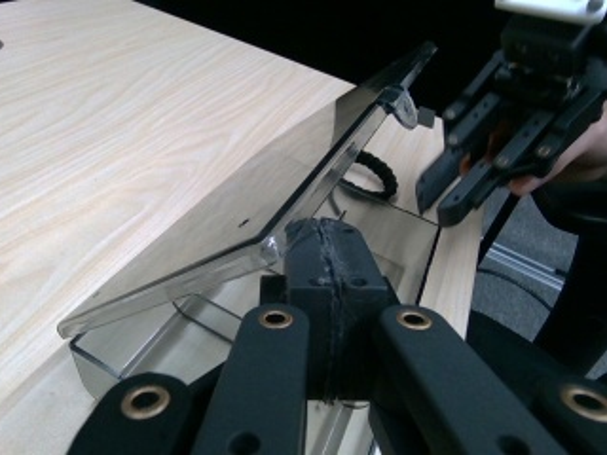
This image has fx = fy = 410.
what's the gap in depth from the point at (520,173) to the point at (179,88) 162 millimeters.
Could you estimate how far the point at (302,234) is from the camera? 105 millimeters.
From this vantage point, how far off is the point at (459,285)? 301 millimeters.
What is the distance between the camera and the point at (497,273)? 1303 millimeters.
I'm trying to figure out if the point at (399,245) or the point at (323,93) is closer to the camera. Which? The point at (399,245).
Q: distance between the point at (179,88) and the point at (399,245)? 276 millimeters.
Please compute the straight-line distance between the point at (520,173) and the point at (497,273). 1159 millimeters.
